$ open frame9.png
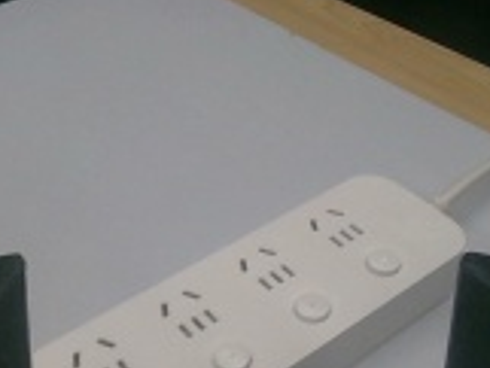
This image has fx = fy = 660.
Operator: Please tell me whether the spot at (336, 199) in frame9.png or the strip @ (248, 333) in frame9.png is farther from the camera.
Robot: The spot at (336, 199) in frame9.png.
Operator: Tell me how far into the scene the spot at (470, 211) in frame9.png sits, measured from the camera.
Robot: Roughly 36.7 cm.
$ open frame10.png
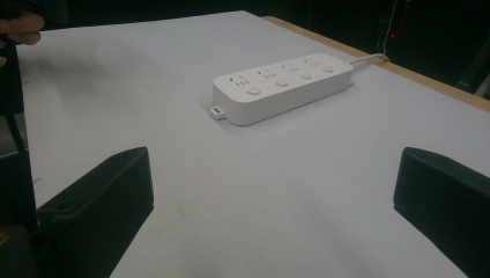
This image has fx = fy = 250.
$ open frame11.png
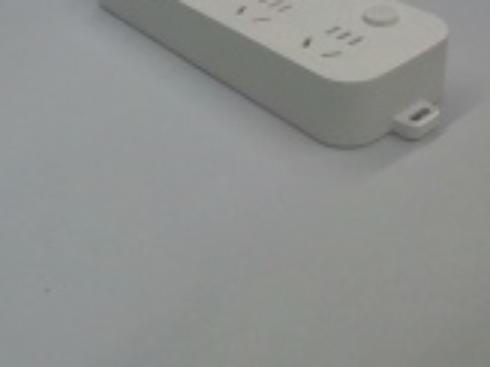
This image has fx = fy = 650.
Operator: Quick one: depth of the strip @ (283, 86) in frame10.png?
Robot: Roughly 29.4 cm.
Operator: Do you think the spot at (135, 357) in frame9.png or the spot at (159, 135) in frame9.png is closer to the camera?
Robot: The spot at (135, 357) in frame9.png.
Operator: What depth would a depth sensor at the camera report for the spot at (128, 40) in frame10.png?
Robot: Roughly 45.5 cm.
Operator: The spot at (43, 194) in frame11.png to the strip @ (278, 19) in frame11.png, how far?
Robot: Roughly 12.4 cm.
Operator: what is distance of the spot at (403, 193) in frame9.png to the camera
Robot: Roughly 32.8 cm.
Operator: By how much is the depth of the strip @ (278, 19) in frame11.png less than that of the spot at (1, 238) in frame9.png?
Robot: 5.6 cm.
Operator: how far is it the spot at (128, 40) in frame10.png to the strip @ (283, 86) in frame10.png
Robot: Roughly 32.5 cm.
